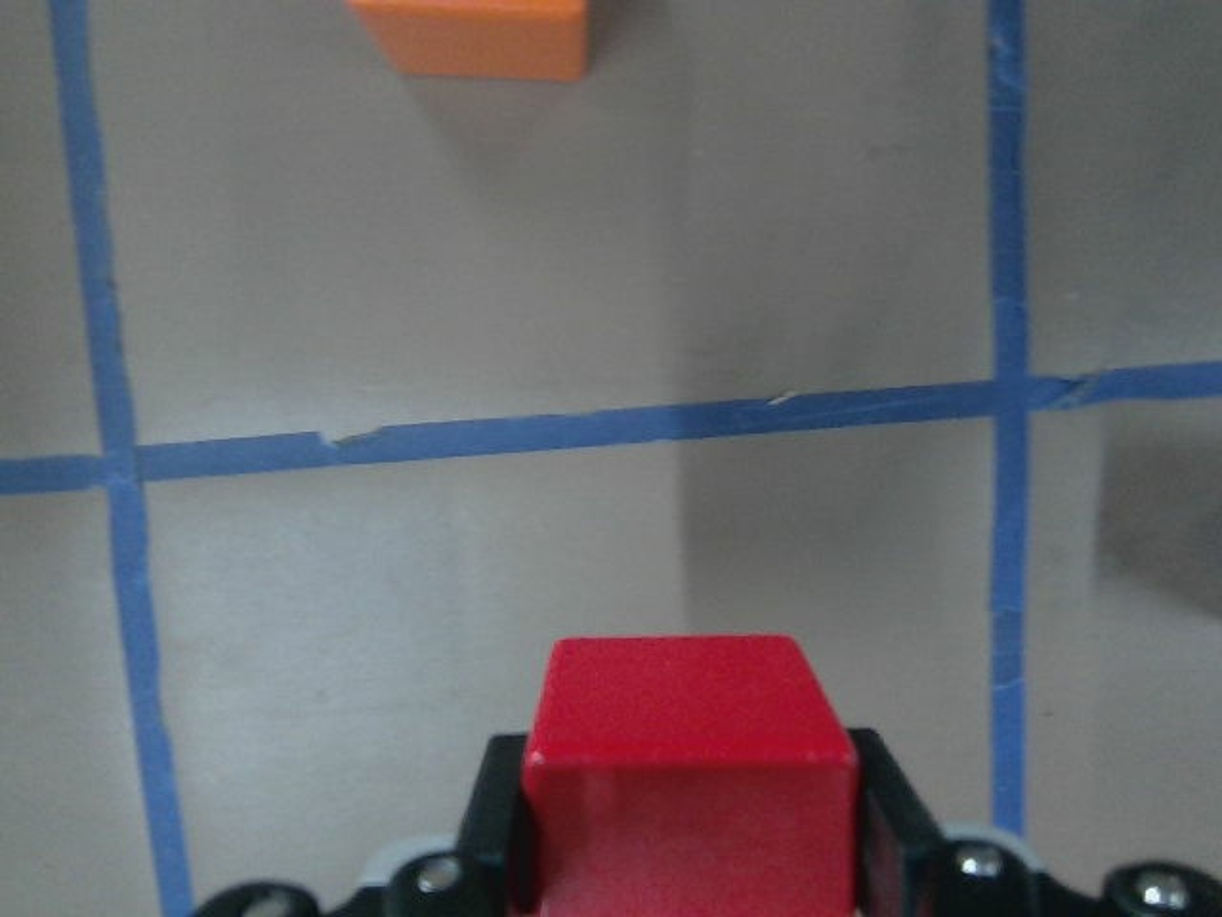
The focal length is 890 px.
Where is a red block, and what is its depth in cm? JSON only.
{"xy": [690, 774], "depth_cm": 13.7}
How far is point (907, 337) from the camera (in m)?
0.243
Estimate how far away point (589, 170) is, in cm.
23.4
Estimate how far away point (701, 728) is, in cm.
14.6
